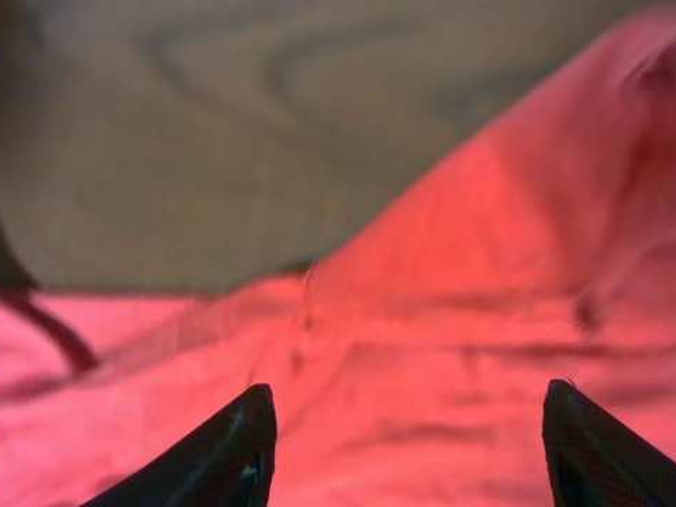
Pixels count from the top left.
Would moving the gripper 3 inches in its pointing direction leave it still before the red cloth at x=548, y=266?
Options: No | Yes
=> Yes
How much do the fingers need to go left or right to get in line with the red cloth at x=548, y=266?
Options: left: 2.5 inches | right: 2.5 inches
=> right: 2.5 inches
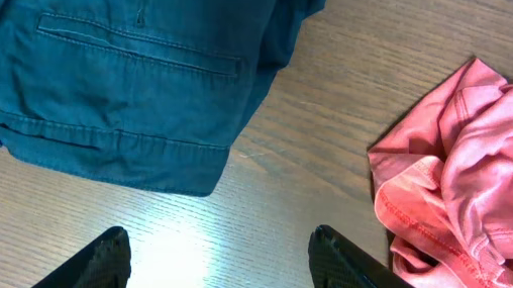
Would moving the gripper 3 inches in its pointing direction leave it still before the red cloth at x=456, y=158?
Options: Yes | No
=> Yes
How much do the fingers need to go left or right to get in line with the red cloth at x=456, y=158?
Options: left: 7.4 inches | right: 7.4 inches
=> right: 7.4 inches
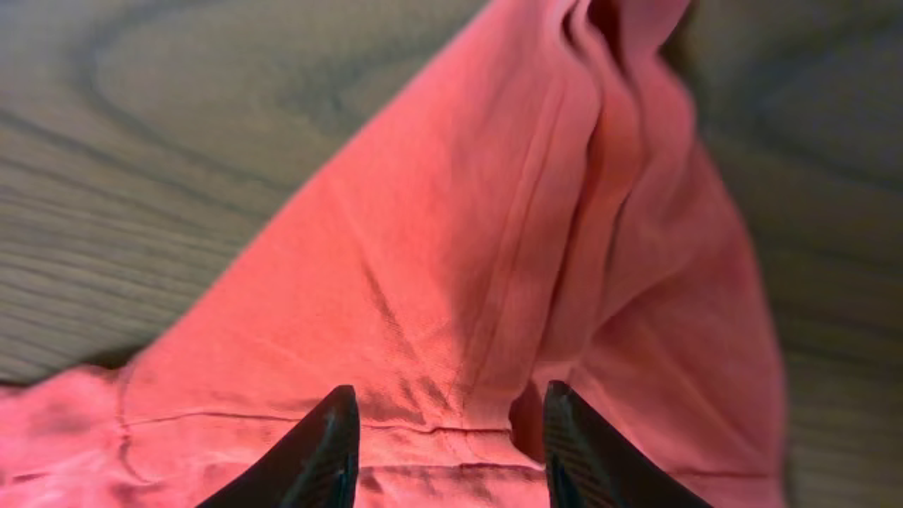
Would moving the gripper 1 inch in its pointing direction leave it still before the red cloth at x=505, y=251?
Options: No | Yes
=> Yes
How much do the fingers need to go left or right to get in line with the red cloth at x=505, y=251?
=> right: 0.6 inches
